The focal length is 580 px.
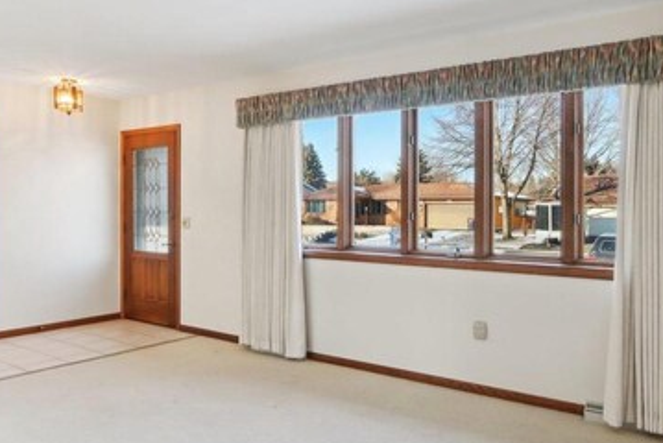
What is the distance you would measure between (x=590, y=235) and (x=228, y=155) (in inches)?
133

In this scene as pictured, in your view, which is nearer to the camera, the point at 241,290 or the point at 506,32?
the point at 506,32

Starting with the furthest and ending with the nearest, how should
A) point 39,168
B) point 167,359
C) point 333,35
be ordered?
point 39,168 > point 167,359 > point 333,35

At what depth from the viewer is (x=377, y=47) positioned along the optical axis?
421cm

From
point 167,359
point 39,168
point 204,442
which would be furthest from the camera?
point 39,168

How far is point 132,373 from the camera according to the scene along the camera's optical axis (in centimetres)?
458

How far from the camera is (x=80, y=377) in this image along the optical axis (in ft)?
14.8

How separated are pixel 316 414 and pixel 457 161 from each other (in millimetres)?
1973

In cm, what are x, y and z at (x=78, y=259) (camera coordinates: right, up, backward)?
(-260, -38, -636)

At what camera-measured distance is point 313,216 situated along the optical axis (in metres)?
5.08

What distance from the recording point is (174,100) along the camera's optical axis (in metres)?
6.06

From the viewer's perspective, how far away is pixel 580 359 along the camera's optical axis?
135 inches

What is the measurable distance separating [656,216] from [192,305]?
436 cm

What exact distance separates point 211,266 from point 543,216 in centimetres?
327

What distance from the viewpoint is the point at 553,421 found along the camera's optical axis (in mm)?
3372

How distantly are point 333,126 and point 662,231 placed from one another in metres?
2.73

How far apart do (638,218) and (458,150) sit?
1383 mm

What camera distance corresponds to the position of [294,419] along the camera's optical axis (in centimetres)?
356

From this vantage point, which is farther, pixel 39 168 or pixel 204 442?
pixel 39 168

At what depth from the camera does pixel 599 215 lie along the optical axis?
3.49 metres

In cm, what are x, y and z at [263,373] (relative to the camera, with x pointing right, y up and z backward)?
(-50, -116, -454)

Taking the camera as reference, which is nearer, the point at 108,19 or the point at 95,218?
the point at 108,19

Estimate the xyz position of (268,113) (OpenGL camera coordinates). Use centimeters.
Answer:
(-52, 93, -501)
